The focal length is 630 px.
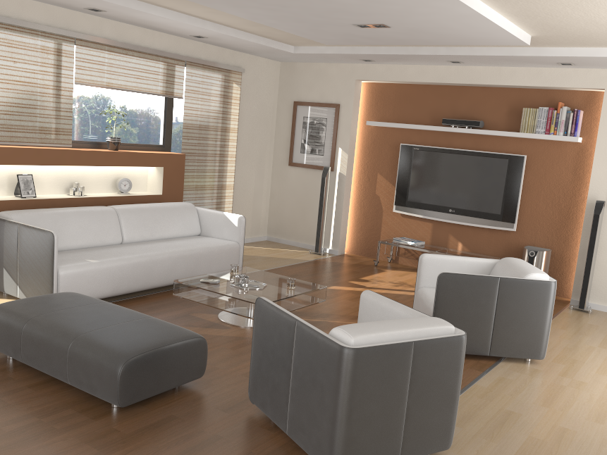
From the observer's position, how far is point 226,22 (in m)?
6.34

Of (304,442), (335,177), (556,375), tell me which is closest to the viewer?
(304,442)

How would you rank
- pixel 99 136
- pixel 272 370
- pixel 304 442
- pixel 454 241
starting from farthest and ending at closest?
pixel 454 241
pixel 99 136
pixel 272 370
pixel 304 442

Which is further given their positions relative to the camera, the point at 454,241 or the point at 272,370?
the point at 454,241

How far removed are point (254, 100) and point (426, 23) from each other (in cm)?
380

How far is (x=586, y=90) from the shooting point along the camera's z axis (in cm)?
671

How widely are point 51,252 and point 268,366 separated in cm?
234

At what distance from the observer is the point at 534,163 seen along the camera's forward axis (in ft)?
23.3

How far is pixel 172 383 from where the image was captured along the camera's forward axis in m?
3.57

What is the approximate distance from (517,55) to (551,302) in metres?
2.74

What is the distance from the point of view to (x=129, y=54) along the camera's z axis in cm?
662

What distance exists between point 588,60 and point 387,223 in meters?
3.19

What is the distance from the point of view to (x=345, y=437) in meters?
2.77

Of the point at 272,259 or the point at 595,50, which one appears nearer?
the point at 595,50

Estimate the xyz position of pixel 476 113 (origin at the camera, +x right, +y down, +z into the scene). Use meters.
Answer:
(2.07, -1.36, 7.43)

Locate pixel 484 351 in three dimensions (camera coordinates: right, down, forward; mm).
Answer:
(1357, 926, 4623)

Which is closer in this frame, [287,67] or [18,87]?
[18,87]

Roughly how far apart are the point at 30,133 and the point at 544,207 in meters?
5.43

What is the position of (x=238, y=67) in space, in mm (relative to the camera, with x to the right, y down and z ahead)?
(-818, -2020, 7981)

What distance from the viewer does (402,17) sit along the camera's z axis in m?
4.80

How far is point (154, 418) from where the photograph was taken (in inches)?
131

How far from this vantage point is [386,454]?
291 cm

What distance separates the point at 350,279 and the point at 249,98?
2919mm
